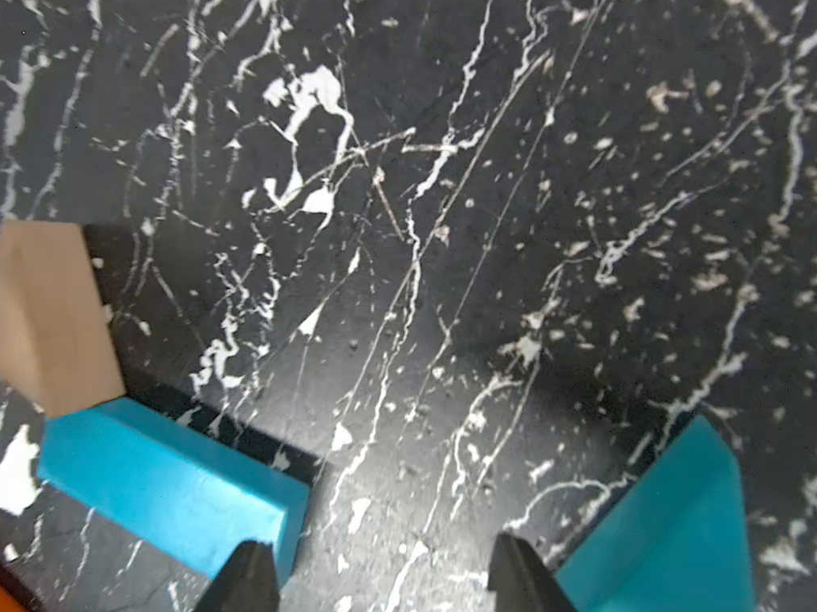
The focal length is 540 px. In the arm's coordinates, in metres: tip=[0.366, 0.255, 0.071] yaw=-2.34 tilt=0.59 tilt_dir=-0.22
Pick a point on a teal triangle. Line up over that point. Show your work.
Teal triangle: pixel (670, 571)
Spot straight below the gripper: (452, 466)
Error right in the picture ≈ 0.048 m
Error up in the picture ≈ -0.004 m
Picture right, in the arm's axes = (cos(yaw), sin(yaw)) = (cos(-2.34), sin(-2.34)) = (-0.696, -0.718)
Picture up, in the arm's axes = (-sin(yaw), cos(yaw)) = (0.718, -0.696)
Move = error right × picture right + error up × picture up = 0.048 × (-0.696, -0.718) + (-0.004) × (0.718, -0.696) = (-0.036, -0.032) m
New position = tip + move = (0.366, 0.255) + (-0.036, -0.032) = (0.330, 0.223) m
Length of the move = √((-0.036)² + (-0.032)²) = 0.048 m
Lined up to begin with (within 0.02 m)? 0.048 ≥ 0.02, so no
